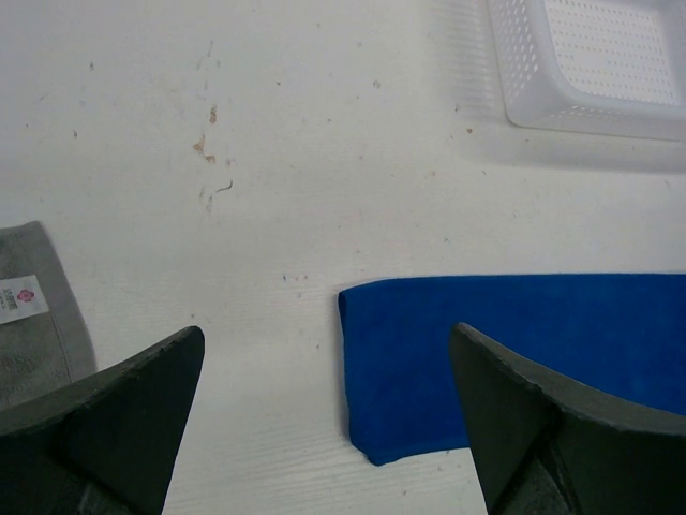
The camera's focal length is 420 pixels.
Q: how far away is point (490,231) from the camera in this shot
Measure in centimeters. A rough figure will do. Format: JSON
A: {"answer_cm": 42}
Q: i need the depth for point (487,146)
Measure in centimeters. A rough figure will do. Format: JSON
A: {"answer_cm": 44}
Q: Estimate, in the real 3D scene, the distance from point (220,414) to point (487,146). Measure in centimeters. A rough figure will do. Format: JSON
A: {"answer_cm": 36}
